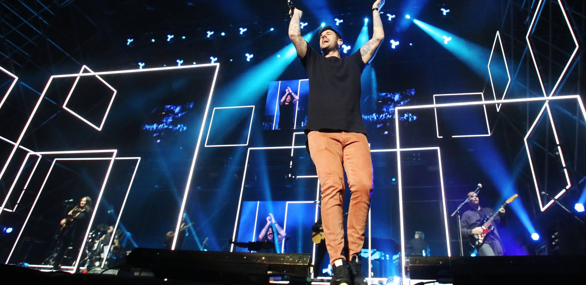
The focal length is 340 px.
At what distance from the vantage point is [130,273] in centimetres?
584

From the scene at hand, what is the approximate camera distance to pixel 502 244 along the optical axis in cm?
681

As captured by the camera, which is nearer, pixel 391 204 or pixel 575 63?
pixel 575 63

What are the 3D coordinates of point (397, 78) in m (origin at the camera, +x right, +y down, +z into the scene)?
(2.97, -1.83, 9.38)

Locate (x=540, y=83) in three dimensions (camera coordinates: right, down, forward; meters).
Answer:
(3.80, -0.91, 4.94)

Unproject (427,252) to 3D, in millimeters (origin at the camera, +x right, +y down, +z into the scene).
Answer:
(2855, 2341, 7076)

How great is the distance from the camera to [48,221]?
30.6 feet

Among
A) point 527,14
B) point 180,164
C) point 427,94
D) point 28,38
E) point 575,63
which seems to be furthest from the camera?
point 180,164

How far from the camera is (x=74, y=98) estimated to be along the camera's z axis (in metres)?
9.01

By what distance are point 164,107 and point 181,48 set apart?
3051 mm

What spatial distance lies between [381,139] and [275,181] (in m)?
3.31

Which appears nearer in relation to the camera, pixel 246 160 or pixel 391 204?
pixel 246 160

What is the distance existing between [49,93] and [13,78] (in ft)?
3.64

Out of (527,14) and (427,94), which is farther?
(427,94)

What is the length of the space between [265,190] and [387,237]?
3.66m

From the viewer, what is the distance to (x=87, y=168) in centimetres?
1070

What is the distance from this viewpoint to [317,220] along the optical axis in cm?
533

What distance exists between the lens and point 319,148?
7.40 ft

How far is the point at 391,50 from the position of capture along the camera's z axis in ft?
28.4

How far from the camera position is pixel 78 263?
5.14 metres

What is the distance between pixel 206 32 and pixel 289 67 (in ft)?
7.95

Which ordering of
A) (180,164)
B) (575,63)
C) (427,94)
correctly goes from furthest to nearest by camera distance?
(180,164), (427,94), (575,63)

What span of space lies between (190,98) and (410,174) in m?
7.22
